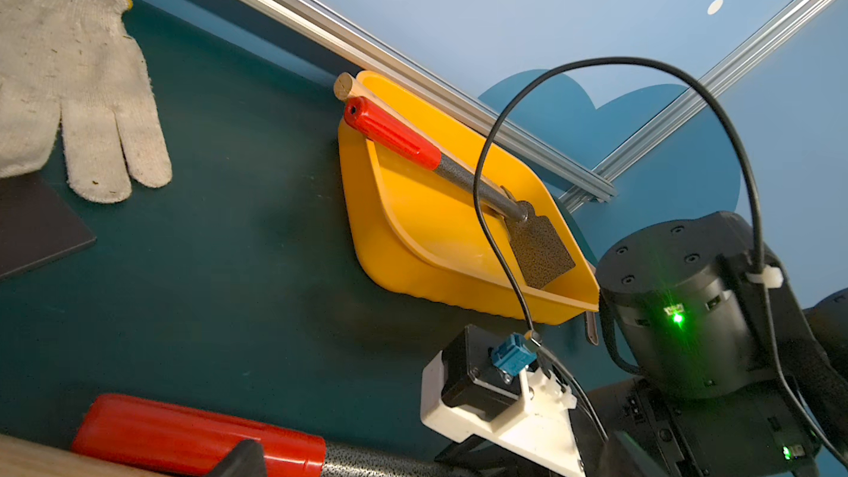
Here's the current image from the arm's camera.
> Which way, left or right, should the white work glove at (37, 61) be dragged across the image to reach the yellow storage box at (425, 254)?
right
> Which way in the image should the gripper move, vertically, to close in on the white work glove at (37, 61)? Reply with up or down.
up
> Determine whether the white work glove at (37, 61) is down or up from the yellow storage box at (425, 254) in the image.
up
